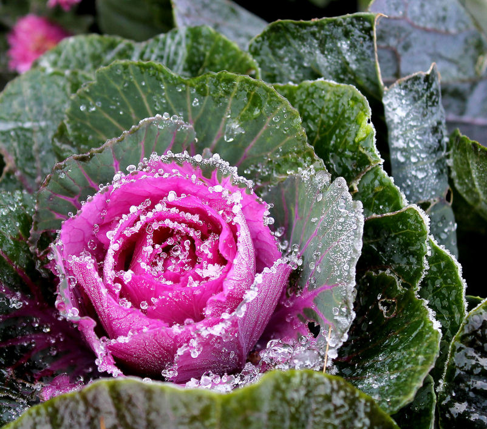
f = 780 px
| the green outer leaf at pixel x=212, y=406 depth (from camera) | 10.3 inches |
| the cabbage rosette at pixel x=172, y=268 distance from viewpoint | 12.1 inches |
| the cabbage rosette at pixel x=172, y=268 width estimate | 3.5 inches |
